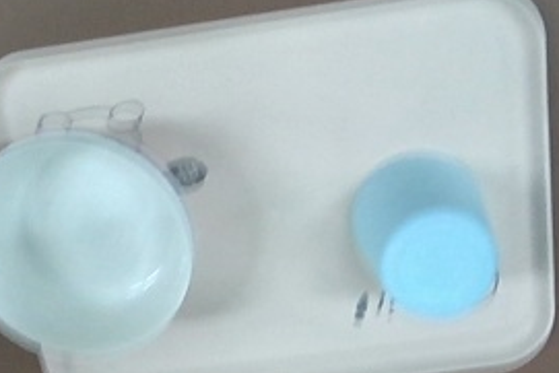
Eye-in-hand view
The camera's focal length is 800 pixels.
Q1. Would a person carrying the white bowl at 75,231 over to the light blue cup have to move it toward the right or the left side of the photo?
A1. right

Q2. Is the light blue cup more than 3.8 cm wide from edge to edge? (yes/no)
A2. yes

